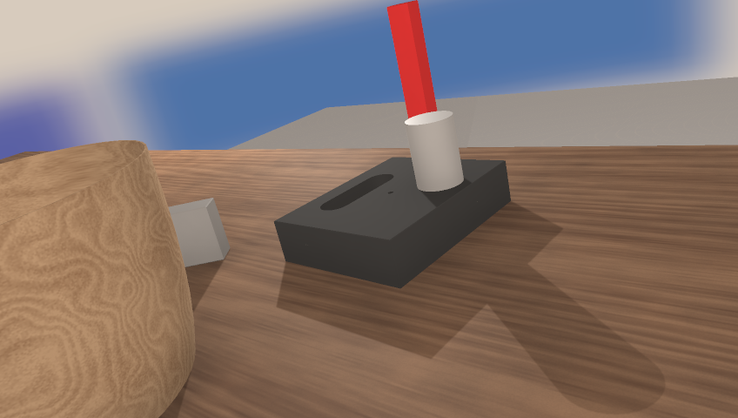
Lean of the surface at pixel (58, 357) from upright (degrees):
5
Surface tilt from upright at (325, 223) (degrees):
90
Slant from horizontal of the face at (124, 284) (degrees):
87
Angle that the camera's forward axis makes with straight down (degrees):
70
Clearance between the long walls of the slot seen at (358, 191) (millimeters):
24
